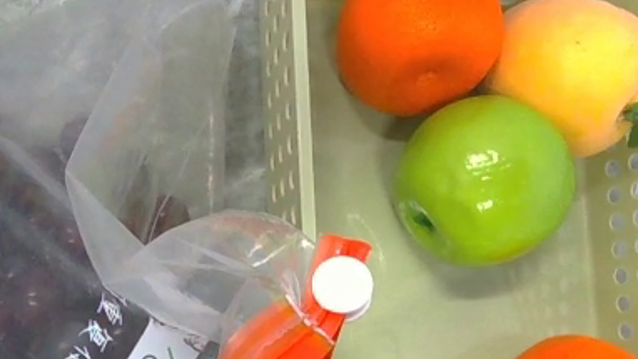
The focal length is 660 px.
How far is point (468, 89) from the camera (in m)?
0.310
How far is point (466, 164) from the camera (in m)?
0.279
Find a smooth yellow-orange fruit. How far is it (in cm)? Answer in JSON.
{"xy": [578, 57], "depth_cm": 29.4}
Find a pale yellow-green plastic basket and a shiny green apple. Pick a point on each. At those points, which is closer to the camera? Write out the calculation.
Pale yellow-green plastic basket: pixel (637, 271), depth: about 33.9 cm
Shiny green apple: pixel (485, 179), depth: about 27.8 cm
Compare the depths: 27.8 < 33.9
Answer: shiny green apple
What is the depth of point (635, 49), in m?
0.296
